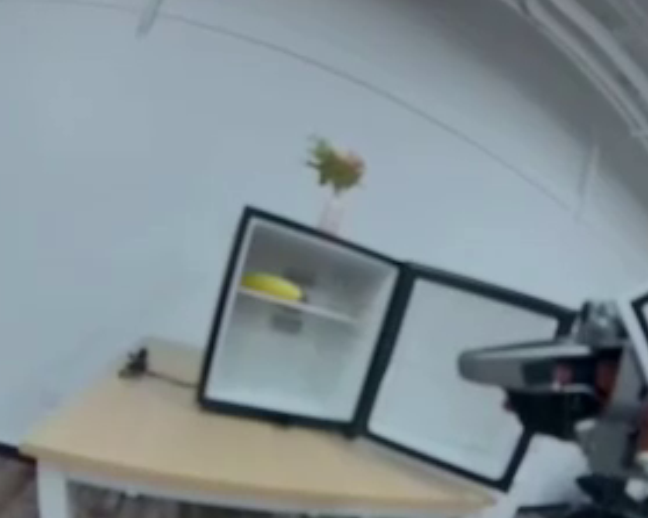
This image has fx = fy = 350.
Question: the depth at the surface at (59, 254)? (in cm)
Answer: About 130.0 centimetres.

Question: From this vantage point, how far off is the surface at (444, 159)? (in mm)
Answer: Depth: 1846 millimetres.

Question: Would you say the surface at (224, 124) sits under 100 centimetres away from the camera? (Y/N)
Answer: N

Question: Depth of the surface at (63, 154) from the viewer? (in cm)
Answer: Maybe 133.5 centimetres.

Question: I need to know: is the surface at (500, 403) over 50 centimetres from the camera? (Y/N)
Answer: Y

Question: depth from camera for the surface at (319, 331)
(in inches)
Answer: I'd say 40.1 inches.

